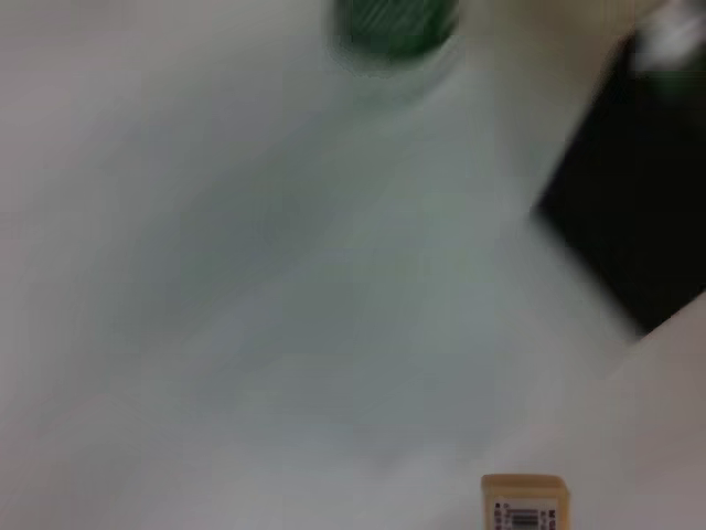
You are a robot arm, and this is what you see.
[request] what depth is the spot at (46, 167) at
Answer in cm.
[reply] 31.3 centimetres.
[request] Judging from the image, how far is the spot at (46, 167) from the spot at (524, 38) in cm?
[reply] 23.3 centimetres.
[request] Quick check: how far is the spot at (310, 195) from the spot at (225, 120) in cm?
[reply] 5.7 centimetres.
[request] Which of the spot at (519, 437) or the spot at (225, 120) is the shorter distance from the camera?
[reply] The spot at (519, 437).
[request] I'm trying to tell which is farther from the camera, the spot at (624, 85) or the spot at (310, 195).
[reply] The spot at (310, 195).
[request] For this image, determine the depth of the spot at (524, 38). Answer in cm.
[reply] 32.2 centimetres.
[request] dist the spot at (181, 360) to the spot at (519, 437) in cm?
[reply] 14.2 centimetres.
